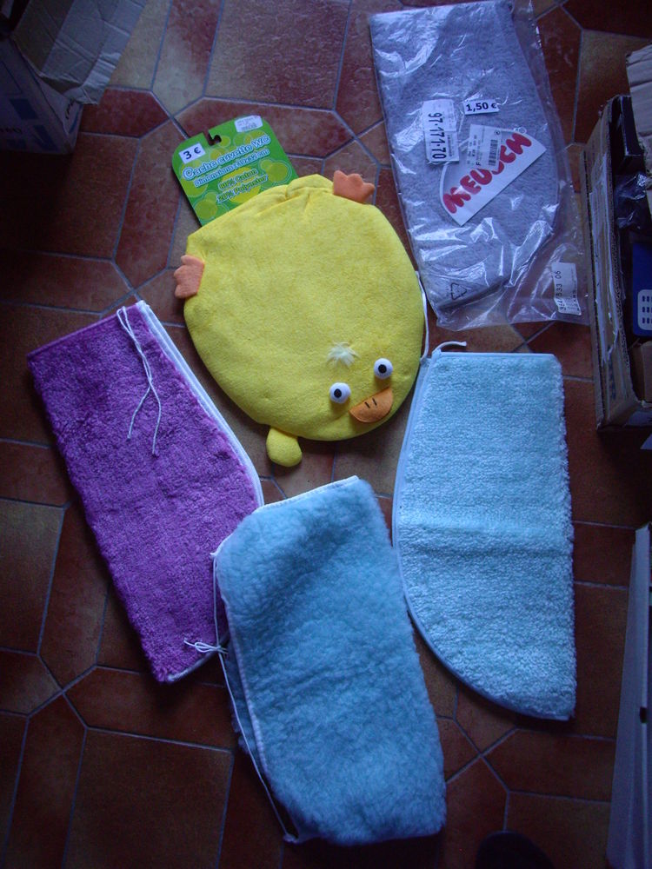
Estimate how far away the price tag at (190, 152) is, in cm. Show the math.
Opposite edges: (180, 158), (203, 147)
Physical size ≈ 4.1 cm
Size in the image = √((203 − 180)² + (158 − 147)²) = 25 px
Focal length ≈ 950 px
Distance = focal length × physical size ÷ size in the image = 950 × 4.1 ÷ 25 = 155.8 cm
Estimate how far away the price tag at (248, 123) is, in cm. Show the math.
Opposite edges: (235, 127), (262, 119)
Physical size ≈ 4.7 cm
Size in the image = √((262 − 235)² + (127 − 119)²) = 28 px
Distance = focal length × physical size ÷ size in the image = 950 × 4.7 ÷ 28 = 159.5 cm
